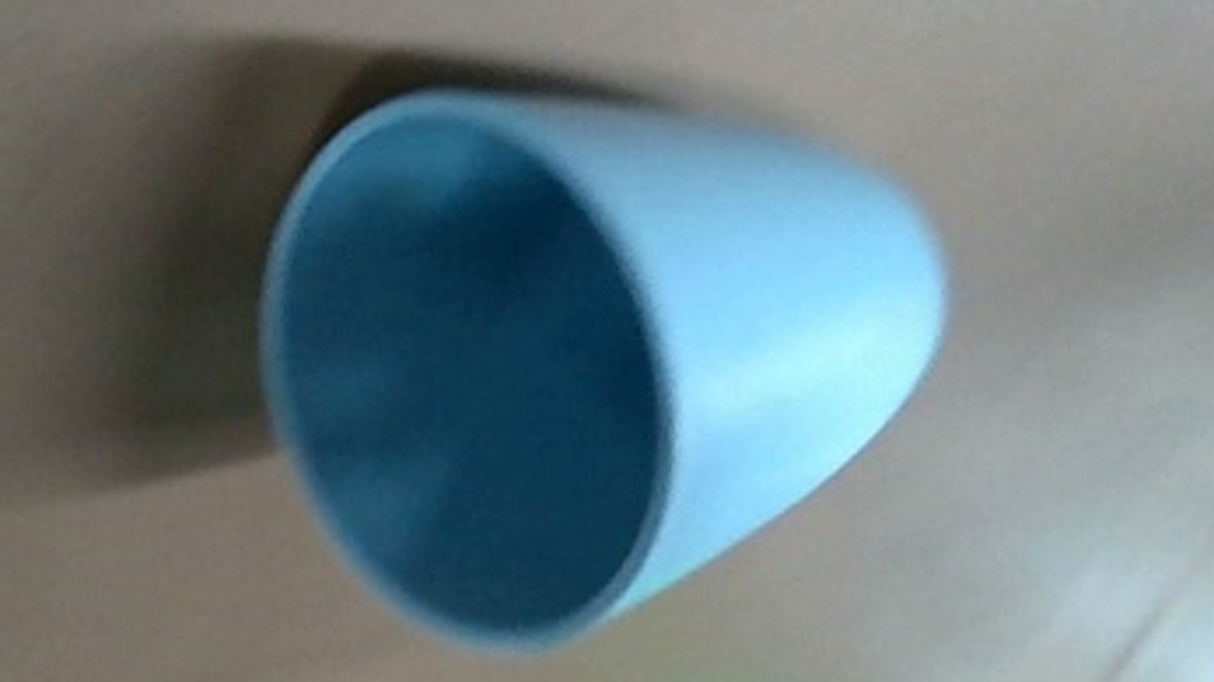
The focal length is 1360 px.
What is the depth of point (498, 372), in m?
0.240
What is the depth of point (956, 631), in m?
0.594
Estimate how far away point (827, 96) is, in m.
0.287
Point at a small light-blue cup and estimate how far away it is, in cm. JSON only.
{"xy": [666, 379], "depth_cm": 16.9}
